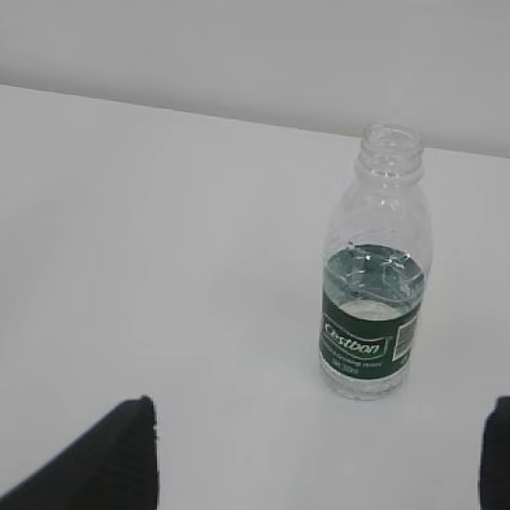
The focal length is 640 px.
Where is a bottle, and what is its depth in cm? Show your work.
Pixel: (374, 267)
Opposite edges: (325, 250), (429, 273)
Size in the image = sqrt((429 - 325)^2 + (273 - 250)^2) = 107 px
Real size ≈ 5.6 cm
Depth = focal length * real size / size in the image = 640 * 5.6 / 107 = 33.5 cm
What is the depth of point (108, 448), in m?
0.096
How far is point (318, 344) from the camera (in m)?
0.432
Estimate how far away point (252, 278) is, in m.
0.475
